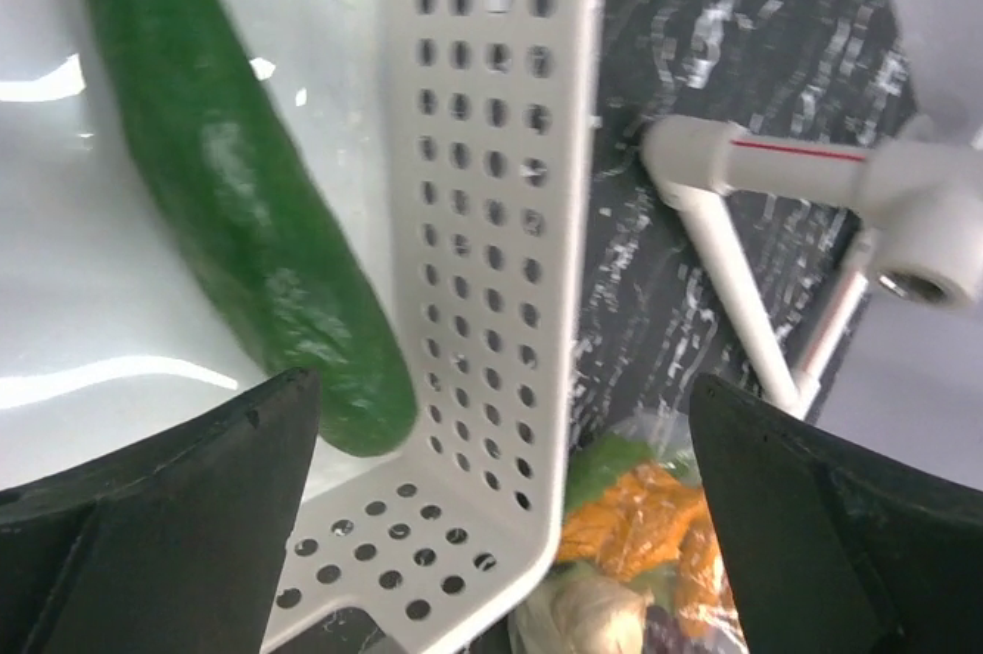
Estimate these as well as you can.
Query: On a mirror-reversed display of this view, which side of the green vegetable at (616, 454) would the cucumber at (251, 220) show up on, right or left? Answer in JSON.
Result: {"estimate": "right"}
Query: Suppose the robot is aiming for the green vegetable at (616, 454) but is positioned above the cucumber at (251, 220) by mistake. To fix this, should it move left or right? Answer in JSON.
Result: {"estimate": "right"}
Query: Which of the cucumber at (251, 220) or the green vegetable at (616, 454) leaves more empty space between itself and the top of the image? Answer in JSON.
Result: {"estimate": "the green vegetable"}
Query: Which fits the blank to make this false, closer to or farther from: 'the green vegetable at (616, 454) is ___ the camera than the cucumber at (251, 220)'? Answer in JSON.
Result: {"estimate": "closer to"}
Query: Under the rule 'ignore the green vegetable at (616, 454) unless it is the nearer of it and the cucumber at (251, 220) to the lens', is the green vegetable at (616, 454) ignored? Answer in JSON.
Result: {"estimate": "yes"}
